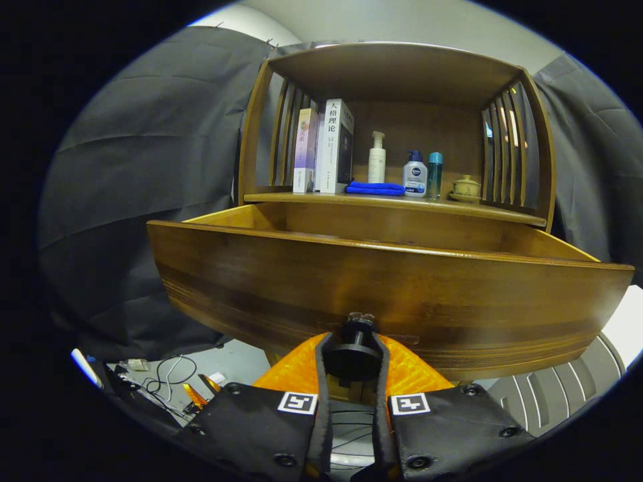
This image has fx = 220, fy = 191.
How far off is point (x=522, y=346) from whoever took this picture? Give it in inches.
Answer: 4.4 inches
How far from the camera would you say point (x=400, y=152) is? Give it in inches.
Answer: 23.5 inches
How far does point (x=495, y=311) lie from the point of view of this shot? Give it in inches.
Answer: 4.6 inches
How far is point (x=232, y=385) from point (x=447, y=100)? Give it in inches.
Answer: 31.3 inches
